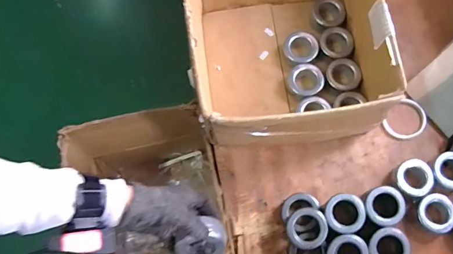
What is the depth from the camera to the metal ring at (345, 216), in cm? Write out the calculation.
Opposite edges: (324, 213), (366, 213)
Actual size across the view ≈ 7.1 cm
Size in the image = 366 − 324 = 42 px
Focal length ≈ 370 px
Distance = focal length × actual size / size in the image = 370 × 7.1 / 42 = 62.5 cm
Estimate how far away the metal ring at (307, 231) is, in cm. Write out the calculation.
Opposite edges: (306, 207), (306, 250)
Actual size across the view ≈ 7.4 cm
Size in the image = 250 − 207 = 43 px
Distance = focal length × actual size / size in the image = 370 × 7.4 / 43 = 63.7 cm
